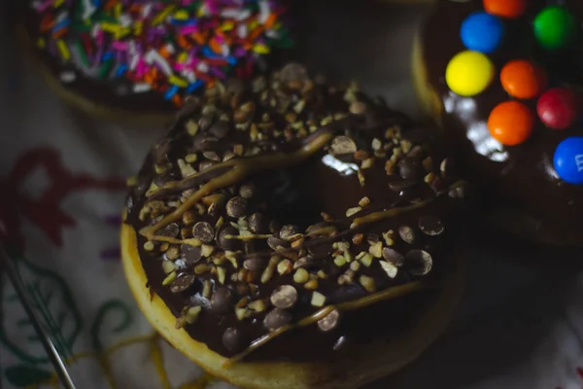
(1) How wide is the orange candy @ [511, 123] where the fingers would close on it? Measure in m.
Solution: The orange candy @ [511, 123] is roughly 0.013 meters across.
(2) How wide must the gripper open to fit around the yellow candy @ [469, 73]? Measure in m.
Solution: The width of the yellow candy @ [469, 73] is 0.014 meters.
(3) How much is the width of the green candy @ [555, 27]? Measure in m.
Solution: The green candy @ [555, 27] measures 0.013 meters across.
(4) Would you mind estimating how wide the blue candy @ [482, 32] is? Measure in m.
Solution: For the blue candy @ [482, 32], the width is 0.012 meters.
